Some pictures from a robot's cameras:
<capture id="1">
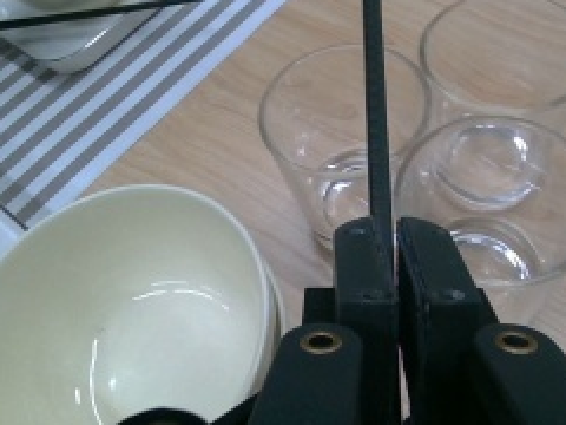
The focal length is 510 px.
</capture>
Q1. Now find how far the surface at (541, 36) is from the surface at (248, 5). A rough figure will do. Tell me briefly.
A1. Around 23 cm, point to point.

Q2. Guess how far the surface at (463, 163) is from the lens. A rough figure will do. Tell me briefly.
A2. 23 cm, roughly.

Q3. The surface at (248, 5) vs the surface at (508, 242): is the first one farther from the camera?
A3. Yep.

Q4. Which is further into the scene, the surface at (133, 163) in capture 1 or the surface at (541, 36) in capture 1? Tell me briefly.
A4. The surface at (133, 163) in capture 1 is farther.

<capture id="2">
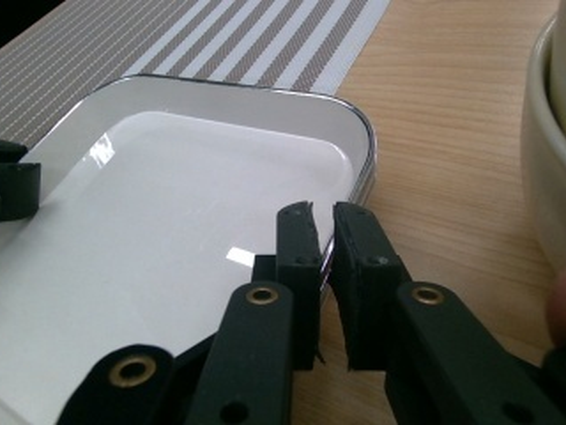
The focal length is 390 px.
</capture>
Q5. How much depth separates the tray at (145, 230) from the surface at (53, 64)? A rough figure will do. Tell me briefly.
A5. Roughly 13 cm.

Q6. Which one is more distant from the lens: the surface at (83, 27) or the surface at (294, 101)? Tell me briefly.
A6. The surface at (83, 27) is further.

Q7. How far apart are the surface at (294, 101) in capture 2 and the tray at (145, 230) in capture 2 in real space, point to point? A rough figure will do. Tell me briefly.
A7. Roughly 8 cm.

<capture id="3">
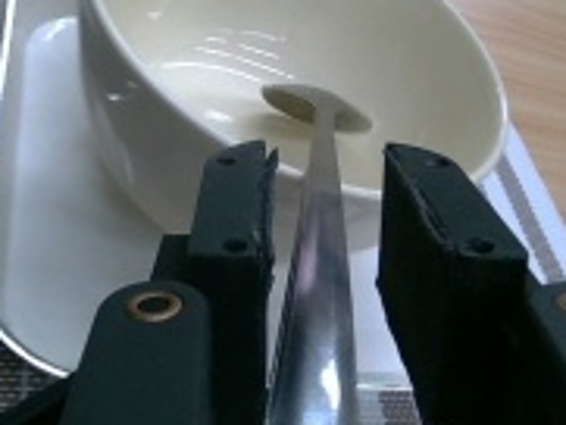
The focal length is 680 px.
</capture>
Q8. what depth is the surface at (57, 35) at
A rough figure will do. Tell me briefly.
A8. Roughly 23 cm.

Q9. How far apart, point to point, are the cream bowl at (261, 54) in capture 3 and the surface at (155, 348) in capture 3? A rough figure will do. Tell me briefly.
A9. Straight line: 18 cm.

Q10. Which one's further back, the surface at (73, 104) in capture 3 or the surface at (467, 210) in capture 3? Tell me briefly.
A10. The surface at (73, 104) in capture 3, by depth.

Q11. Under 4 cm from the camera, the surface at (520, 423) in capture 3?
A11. Nope.

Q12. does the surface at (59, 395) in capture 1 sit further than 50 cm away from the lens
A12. Nope.

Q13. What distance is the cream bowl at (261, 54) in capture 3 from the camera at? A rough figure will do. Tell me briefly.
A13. About 23 cm.

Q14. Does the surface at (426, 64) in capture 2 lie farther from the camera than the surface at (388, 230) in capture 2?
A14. Yep.

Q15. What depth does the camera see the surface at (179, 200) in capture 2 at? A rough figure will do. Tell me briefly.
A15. It's about 17 cm away.

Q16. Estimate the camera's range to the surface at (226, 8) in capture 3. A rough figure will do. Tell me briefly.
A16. Close to 22 cm.

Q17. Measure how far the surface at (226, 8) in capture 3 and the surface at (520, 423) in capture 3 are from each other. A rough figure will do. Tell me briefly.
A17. Looks like 17 cm.

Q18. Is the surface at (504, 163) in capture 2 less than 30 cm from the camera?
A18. Yep.

